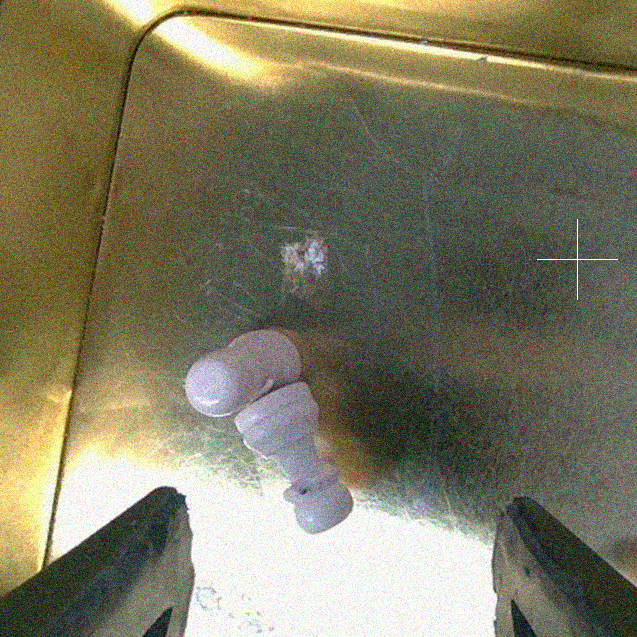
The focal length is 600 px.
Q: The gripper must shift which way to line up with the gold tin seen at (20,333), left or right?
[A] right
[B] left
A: [B]
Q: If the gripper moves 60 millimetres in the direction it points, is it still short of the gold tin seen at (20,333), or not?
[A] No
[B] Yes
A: [A]
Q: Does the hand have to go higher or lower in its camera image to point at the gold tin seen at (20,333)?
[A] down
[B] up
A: [B]
